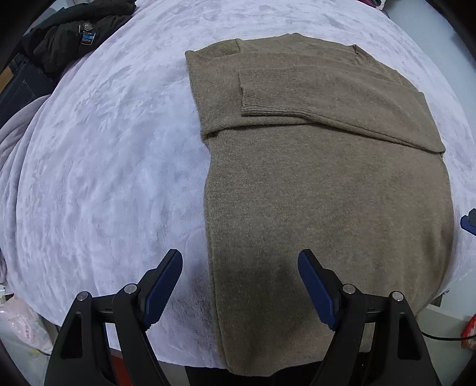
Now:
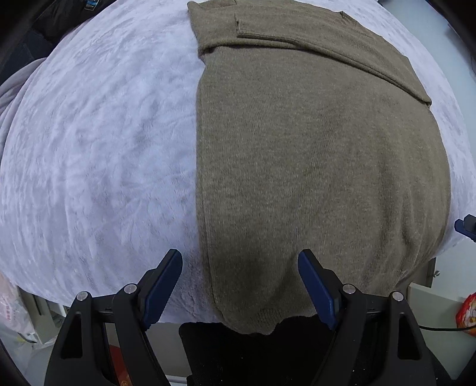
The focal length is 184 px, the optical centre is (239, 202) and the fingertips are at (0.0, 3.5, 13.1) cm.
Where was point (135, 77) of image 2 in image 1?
[140, 164]
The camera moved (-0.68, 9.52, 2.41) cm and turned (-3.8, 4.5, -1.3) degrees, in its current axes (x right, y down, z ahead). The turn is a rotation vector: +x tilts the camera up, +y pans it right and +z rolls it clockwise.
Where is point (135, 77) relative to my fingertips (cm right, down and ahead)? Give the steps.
In image 1: (140, 164)
Lens distortion: too large to triangulate
Estimated depth ≈ 16.1 cm
Right of the camera ≈ -12.9 cm
Down from the camera ≈ -15.4 cm
From the fingertips = (right, down, depth) - fingertips = (-12.9, -15.4, 16.1) - (0.0, 3.5, 13.1) = (-12.9, -18.9, 3.0) cm
Is that point where the fingertips would close? no
